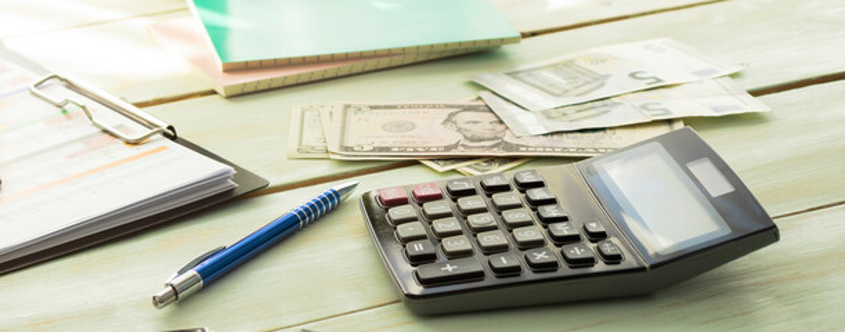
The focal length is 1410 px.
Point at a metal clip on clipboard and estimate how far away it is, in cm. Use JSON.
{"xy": [108, 104], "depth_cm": 64.2}
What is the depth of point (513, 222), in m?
0.530
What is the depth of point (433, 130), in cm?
64.4
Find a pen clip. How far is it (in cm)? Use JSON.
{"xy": [195, 262], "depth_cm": 52.7}
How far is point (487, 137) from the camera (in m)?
0.636
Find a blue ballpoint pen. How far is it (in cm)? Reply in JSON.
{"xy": [248, 246], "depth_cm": 53.7}
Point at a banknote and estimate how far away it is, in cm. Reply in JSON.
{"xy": [462, 133], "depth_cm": 64.1}
